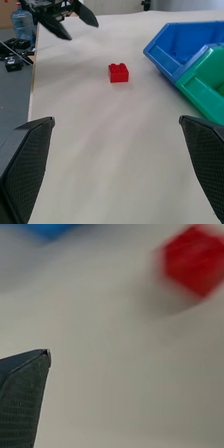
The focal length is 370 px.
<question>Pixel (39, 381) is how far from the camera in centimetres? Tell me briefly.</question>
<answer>It's roughly 9 centimetres from the lens.</answer>
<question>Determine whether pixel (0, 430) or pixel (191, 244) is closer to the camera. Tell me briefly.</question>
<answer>Pixel (0, 430) is nearer the lens.</answer>
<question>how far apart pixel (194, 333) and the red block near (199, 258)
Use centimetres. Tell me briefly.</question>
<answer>Straight line: 4 centimetres.</answer>
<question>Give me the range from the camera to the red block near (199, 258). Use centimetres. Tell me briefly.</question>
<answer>Approximately 18 centimetres.</answer>
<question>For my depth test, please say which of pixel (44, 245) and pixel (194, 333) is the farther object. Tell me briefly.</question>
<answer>Farther: pixel (44, 245)</answer>
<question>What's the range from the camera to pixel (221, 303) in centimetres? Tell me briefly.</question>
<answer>It's about 18 centimetres away.</answer>
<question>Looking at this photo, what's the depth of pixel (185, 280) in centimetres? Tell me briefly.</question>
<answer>19 centimetres or so.</answer>
